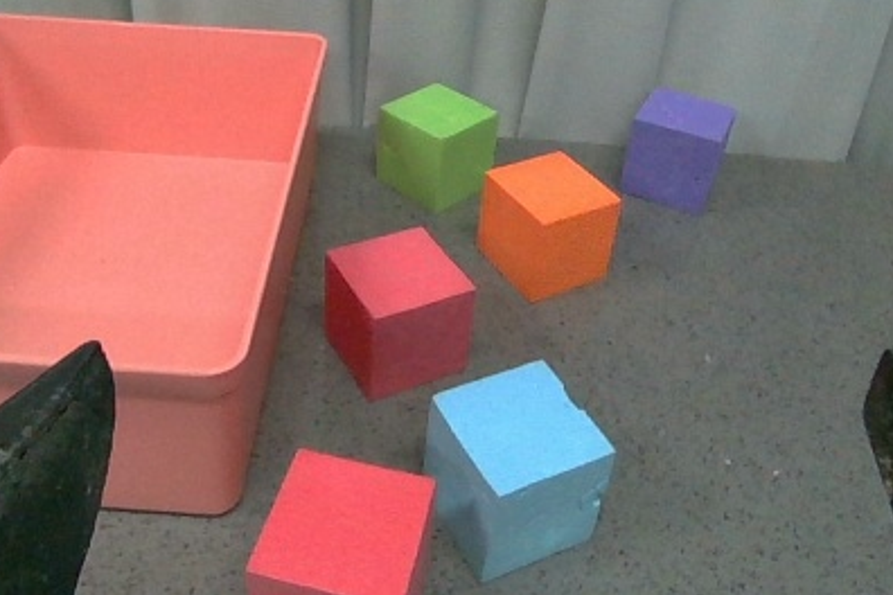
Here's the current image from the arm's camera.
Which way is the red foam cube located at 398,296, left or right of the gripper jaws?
Left.
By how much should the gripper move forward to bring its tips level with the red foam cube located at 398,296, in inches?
Around 11.5 inches.
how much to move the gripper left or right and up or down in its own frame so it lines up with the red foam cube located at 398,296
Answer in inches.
0.4 inches to the left, 7.7 inches down.
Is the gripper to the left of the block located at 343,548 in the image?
Nope.
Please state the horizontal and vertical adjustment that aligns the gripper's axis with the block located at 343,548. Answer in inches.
1.2 inches to the left, 8.1 inches down.
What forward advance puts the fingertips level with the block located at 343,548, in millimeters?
Around 146 millimeters.
